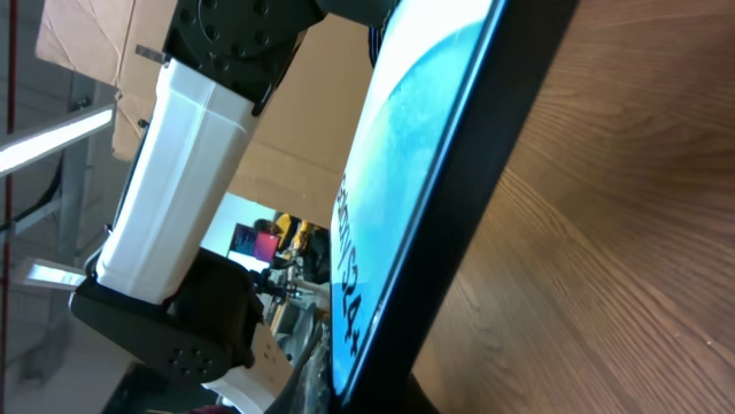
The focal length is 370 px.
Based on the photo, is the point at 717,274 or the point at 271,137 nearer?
the point at 717,274

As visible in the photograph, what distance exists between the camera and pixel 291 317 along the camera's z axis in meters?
2.779

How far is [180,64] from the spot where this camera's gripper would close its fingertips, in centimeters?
18.9

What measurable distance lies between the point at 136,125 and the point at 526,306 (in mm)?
806

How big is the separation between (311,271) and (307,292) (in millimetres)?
441

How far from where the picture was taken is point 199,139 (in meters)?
0.229

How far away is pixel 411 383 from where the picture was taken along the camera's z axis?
0.206 feet

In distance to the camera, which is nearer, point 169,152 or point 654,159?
point 169,152

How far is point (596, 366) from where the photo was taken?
308mm

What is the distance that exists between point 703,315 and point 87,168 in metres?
4.328

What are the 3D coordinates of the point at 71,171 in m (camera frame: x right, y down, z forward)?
(-2.662, -0.306, 3.352)

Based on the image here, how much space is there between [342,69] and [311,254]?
2732 millimetres

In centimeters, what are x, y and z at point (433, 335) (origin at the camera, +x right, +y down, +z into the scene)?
(10.7, 20.1, 57.5)

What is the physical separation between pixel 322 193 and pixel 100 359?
4.443 m

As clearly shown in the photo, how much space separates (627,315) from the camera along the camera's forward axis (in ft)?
0.979

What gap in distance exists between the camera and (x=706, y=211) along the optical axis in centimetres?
27.0

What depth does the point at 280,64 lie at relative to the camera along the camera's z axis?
0.209 meters

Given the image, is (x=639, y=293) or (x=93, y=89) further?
(x=93, y=89)

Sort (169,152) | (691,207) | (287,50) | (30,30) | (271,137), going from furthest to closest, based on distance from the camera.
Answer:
1. (30,30)
2. (271,137)
3. (691,207)
4. (169,152)
5. (287,50)

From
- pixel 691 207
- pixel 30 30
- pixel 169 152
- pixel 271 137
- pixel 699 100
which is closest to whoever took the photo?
pixel 169 152

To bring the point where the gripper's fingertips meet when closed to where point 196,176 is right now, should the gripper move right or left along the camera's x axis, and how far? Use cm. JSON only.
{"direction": "left", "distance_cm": 10.8}

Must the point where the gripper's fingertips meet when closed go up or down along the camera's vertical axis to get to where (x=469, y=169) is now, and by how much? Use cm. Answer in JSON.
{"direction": "up", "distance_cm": 3.9}

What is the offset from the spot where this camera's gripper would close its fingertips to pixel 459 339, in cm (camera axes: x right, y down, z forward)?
(13.0, 14.7, 40.9)

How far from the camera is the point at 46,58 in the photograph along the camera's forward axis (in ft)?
2.390

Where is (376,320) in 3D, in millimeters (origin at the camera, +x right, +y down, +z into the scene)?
(2, 16, 53)

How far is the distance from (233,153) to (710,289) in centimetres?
33.2

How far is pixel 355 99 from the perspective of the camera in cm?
84.2
